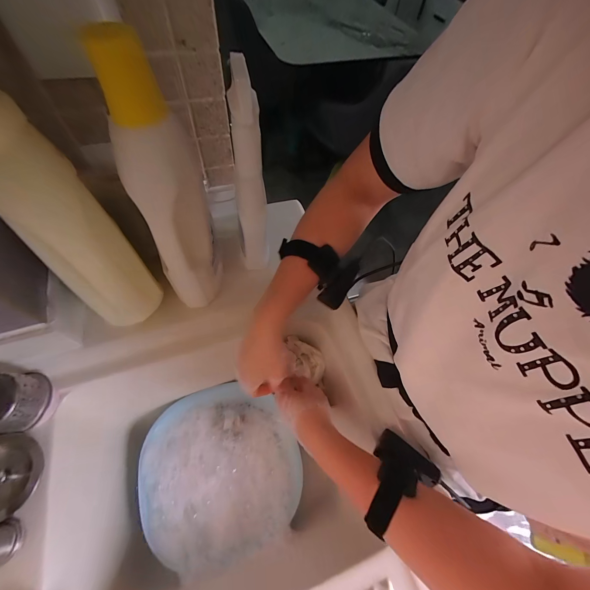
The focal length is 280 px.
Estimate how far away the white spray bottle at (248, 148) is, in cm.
36.8
